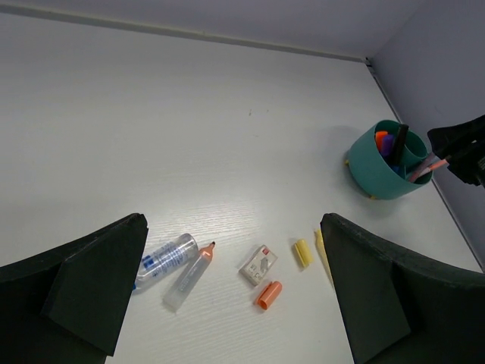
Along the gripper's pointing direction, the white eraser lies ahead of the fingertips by 0.093 m.
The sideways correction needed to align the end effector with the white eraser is 0.021 m to the right.
